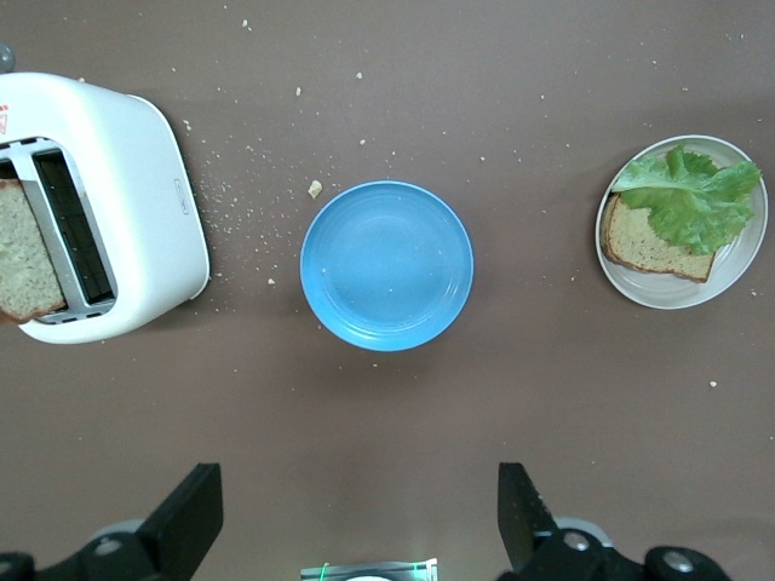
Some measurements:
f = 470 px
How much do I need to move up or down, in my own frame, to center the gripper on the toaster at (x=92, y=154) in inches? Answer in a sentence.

In the tool frame, the up-or-down offset from the tool line to the toaster at (x=92, y=154) is 6.2 inches up.

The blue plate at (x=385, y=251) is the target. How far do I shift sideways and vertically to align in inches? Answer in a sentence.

The planar move that aligns the end effector with the blue plate at (x=385, y=251) is 0.1 inches to the right and 3.2 inches up.

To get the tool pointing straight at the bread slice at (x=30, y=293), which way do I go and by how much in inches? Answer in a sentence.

The gripper is lined up with the bread slice at (x=30, y=293) once it moves 10.9 inches to the left and 1.8 inches up.

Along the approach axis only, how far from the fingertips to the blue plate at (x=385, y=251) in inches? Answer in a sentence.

Measured along the approach axis, the fingertips are short of the blue plate at (x=385, y=251) by 15.5 inches.

